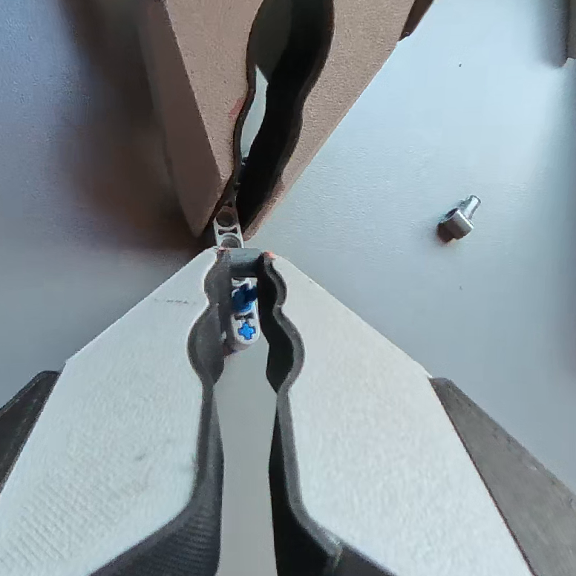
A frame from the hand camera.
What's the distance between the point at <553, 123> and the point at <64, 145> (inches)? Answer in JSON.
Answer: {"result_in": 6.9}
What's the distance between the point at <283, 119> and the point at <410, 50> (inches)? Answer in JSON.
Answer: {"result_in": 3.3}
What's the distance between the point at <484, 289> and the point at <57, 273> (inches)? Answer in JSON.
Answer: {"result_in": 5.5}
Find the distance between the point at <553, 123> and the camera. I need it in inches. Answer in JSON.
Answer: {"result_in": 9.1}
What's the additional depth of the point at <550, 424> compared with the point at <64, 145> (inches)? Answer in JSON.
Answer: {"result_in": 2.1}
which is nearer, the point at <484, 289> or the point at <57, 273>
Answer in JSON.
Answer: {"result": "point at <57, 273>"}
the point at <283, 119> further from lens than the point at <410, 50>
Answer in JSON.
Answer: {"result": false}
